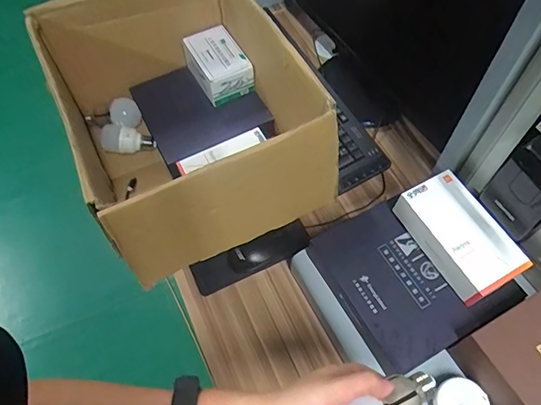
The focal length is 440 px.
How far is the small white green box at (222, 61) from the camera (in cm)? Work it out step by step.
Edges: (197, 32), (239, 96)
Physical span ~ 13.7 cm
Span in pixels = sqrt((239 - 197)**2 + (96 - 32)**2) = 77 px
Distance = focal length * physical span / span in pixels = 440 * 13.7 / 77 = 78.3 cm
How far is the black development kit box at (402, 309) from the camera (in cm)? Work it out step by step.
Edges: (372, 207), (459, 341)
Physical span ~ 21.0 cm
Span in pixels = sqrt((459 - 372)**2 + (341 - 207)**2) = 160 px
Distance = focal length * physical span / span in pixels = 440 * 21.0 / 160 = 57.8 cm
